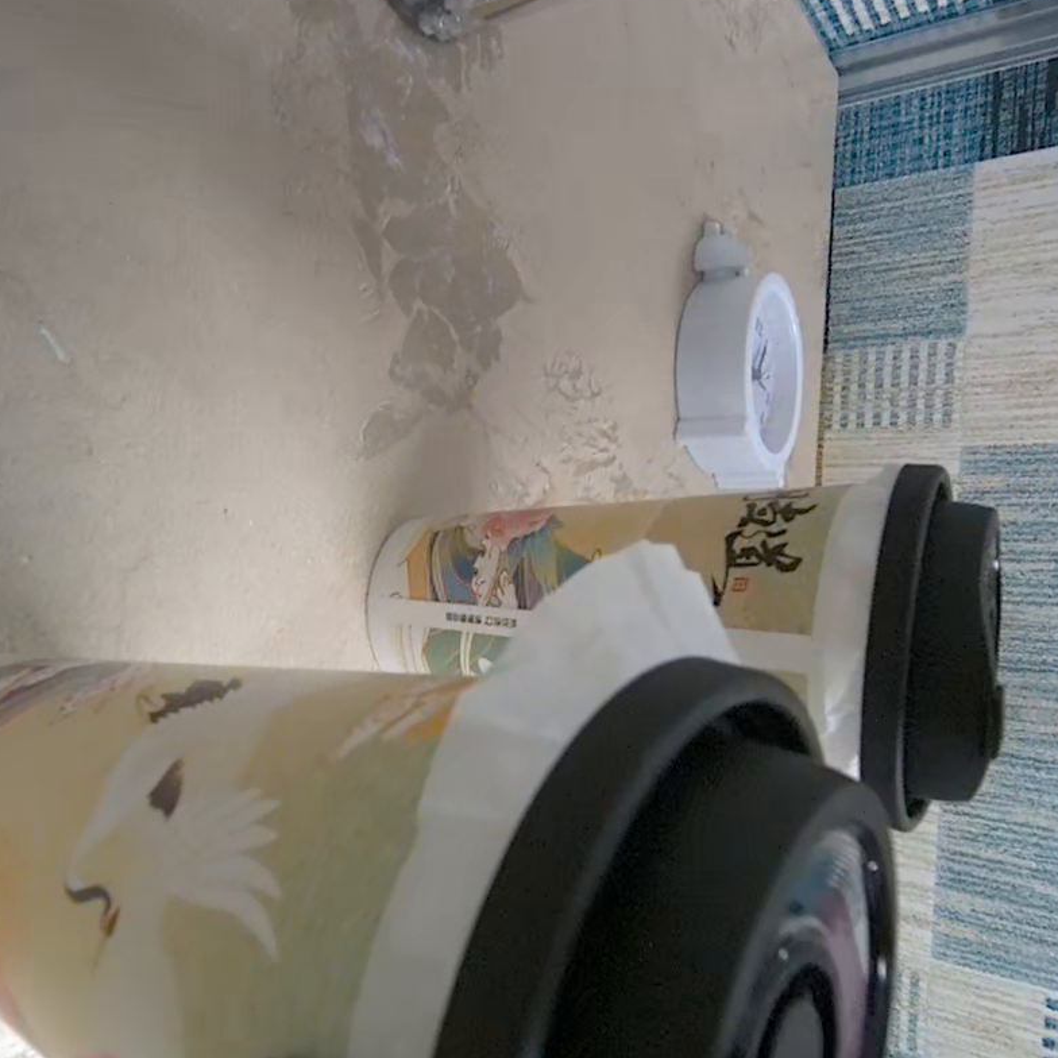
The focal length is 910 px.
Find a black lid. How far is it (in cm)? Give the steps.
Location: (925, 702)
Edge pixels: (932, 466), (932, 799)
Size in the image = 799 − 466 = 333 px
True size ≈ 8.1 cm
Distance from the camera = focal length × true size ÷ size in the image = 910 × 8.1 ÷ 333 = 22.1 cm
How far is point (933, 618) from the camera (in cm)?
22.7
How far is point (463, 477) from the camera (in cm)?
34.6
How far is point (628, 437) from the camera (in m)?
0.45
